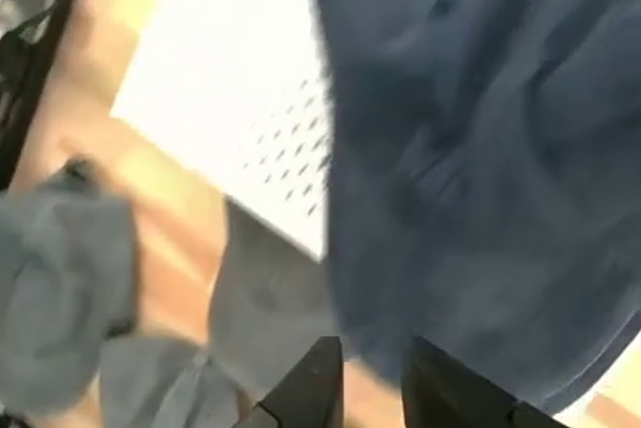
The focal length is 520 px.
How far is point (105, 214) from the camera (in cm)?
51.0
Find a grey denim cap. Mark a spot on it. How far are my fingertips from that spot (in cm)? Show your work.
Where the fingertips would meet: at (384, 367), depth ~ 10.9 cm
Grey denim cap: at (55, 230), depth ~ 48.1 cm
Forward = object depth - fingertip depth = 48.1 - 10.9 = 37.2 cm
Right of the fingertips ~ -26.9 cm
Down from the fingertips ~ -6.2 cm
Total distance = sqrt(forward**2 + right**2 + down**2) = sqrt(37.2**2 + (-26.9)**2 + (-6.2)**2) = 46.3 cm
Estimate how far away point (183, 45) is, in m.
0.31
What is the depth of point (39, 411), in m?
0.57
